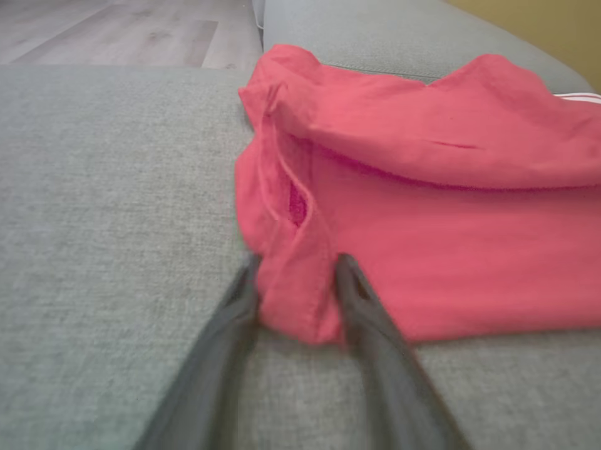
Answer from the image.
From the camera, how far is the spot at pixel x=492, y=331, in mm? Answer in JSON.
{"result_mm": 92}
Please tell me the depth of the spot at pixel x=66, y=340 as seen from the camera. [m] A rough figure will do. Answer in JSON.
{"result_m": 0.07}
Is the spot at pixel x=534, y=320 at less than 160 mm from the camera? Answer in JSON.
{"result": true}
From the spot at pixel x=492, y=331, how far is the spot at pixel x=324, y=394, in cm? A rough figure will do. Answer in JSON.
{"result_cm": 6}
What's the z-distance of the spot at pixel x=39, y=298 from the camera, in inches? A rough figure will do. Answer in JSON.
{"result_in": 3}
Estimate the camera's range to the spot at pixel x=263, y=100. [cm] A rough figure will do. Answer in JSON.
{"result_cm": 15}
